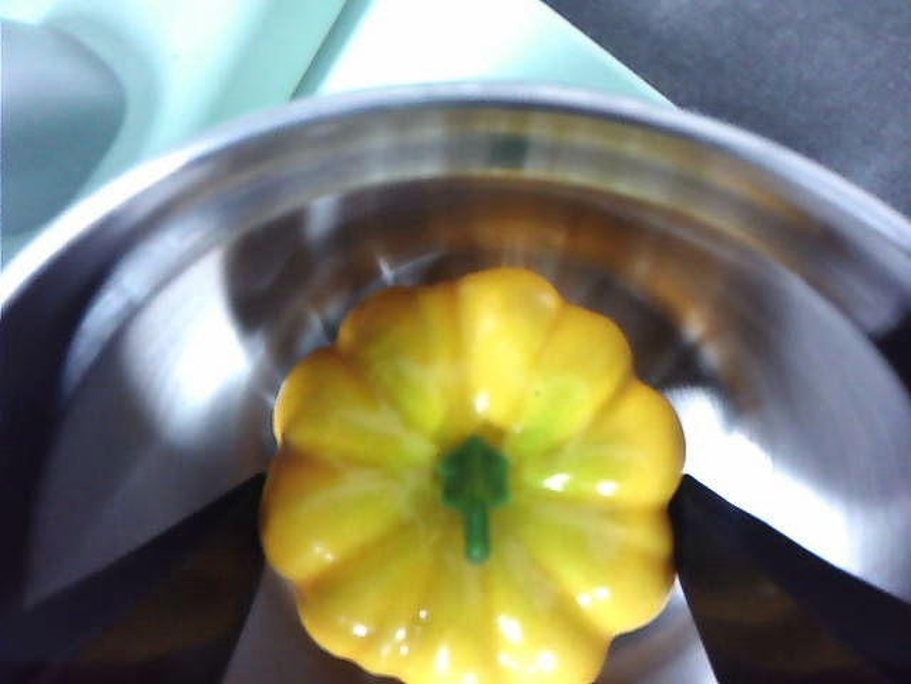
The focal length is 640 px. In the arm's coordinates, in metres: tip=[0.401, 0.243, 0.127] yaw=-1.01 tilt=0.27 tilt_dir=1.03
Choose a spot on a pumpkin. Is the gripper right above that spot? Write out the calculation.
Pumpkin: at (477, 470)
Where the gripper would land: (472, 494)
Offset right in the picture ≈ 0.002 m
Offset up in the picture ≈ 0.011 m
Picture right, in the arm's axes = (cos(yaw), sin(yaw)) = (cos(-1.01), sin(-1.01)) = (0.532, -0.847)
Picture up, in the arm's axes = (-sin(yaw), cos(yaw)) = (0.847, 0.532)
Move = offset right × picture right + offset up × picture up = 0.002 × (0.532, -0.847) + 0.011 × (0.847, 0.532) = (0.010, 0.004) m
Target = tip + move = (0.401, 0.243) + (0.010, 0.004) = (0.411, 0.247) m
Distance to move = √(0.010² + 0.004²) = 0.011 m
Lined up (within 0.02 m)? 0.011 < 0.02, so yes
